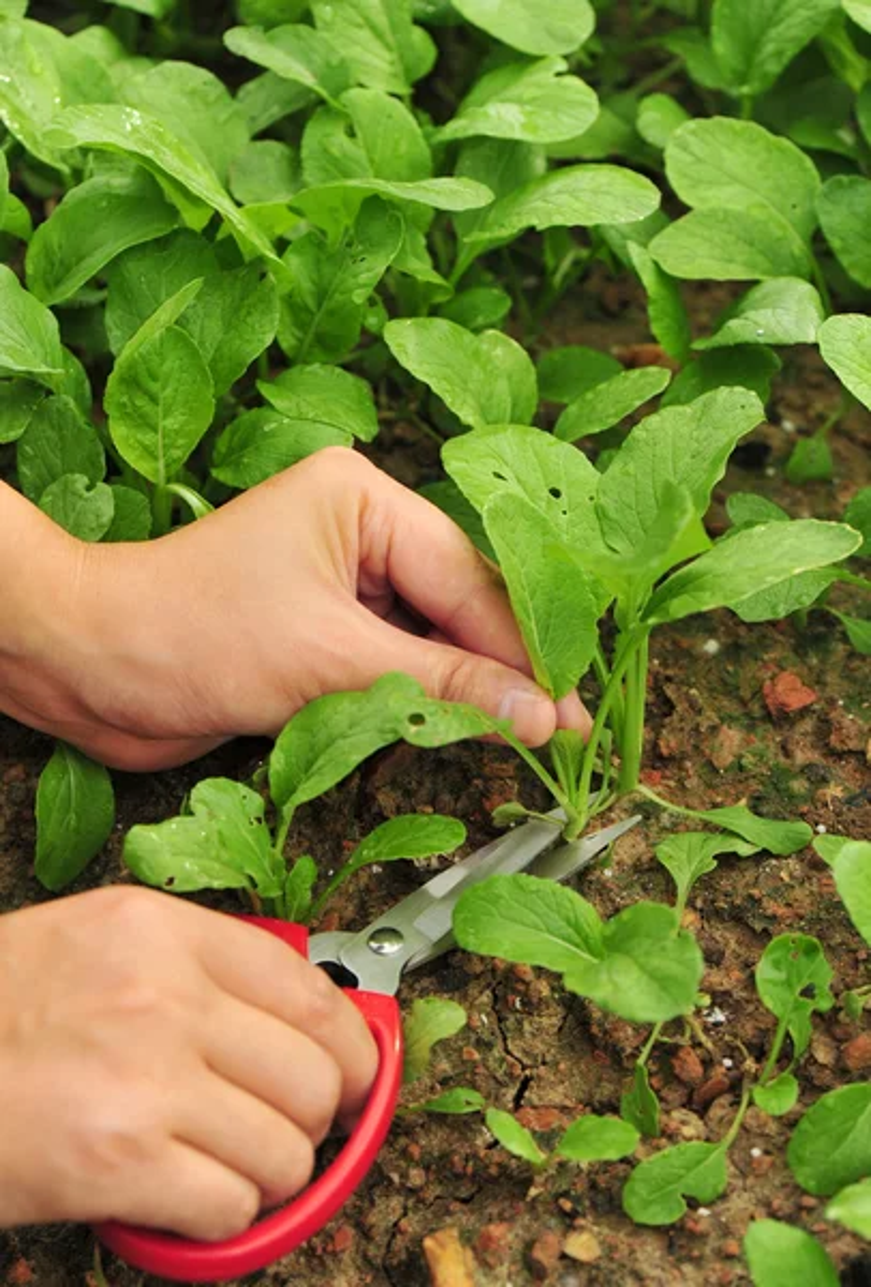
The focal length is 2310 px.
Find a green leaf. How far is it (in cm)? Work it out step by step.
Pixel: (159, 161)
Edges: (69, 108), (273, 254)
Size in the image = √((273 - 69)² + (254 - 108)²) = 251 px
Real size ≈ 7.7 cm
Distance = focal length × real size / size in the image = 2310 × 7.7 / 251 = 70.9 cm
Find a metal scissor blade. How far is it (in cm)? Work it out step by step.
Pixel: (432, 910)
Edges: (346, 968), (561, 816)
Size in the image = √((561 - 346)² + (968 - 816)²) = 263 px
Real size ≈ 7.6 cm
Distance = focal length × real size / size in the image = 2310 × 7.6 / 263 = 66.8 cm
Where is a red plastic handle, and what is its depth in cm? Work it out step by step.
Pixel: (312, 1200)
Edges: (192, 1281), (397, 1007)
Size in the image = √((397 - 192)² + (1281 - 1007)²) = 342 px
Real size ≈ 8.8 cm
Distance = focal length × real size / size in the image = 2310 × 8.8 / 342 = 59.4 cm
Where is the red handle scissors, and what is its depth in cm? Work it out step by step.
Pixel: (385, 1024)
Edges: (187, 1281), (556, 814)
Size in the image = √((556 - 187)² + (1281 - 814)²) = 595 px
Real size ≈ 16.8 cm
Distance = focal length × real size / size in the image = 2310 × 16.8 / 595 = 65.2 cm
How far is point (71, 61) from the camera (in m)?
0.803
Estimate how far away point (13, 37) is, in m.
0.777
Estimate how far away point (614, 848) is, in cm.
71.1
